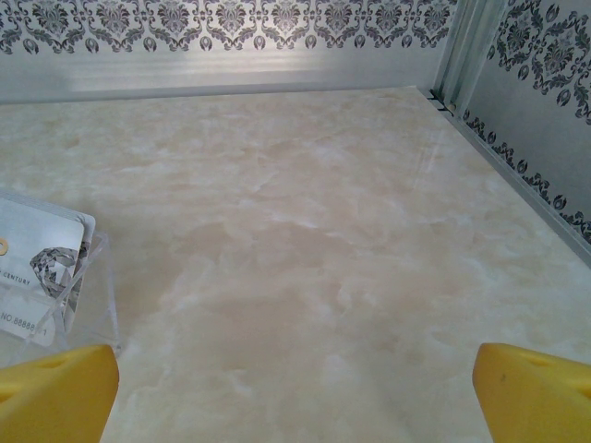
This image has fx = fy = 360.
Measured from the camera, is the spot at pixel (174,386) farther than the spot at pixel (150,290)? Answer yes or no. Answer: no
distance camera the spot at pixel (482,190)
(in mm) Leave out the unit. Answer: 299
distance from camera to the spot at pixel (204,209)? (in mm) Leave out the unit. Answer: 267
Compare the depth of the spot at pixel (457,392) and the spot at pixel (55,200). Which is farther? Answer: spot at pixel (55,200)
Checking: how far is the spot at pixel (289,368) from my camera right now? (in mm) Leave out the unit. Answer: 185
